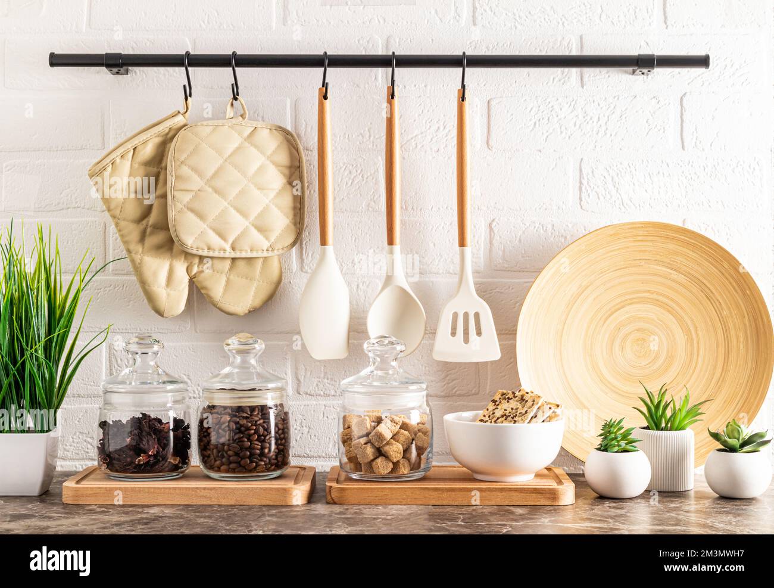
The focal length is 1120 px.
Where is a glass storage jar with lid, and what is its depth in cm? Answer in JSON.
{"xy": [245, 417], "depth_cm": 128.5}
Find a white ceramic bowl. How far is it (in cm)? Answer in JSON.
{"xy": [502, 446], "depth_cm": 126.3}
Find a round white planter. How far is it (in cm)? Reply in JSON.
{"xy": [618, 473], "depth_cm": 127.1}
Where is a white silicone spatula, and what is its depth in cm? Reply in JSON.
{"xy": [327, 270], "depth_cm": 142.3}
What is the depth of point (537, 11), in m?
1.47
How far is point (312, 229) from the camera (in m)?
1.46
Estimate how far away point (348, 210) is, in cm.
146.2
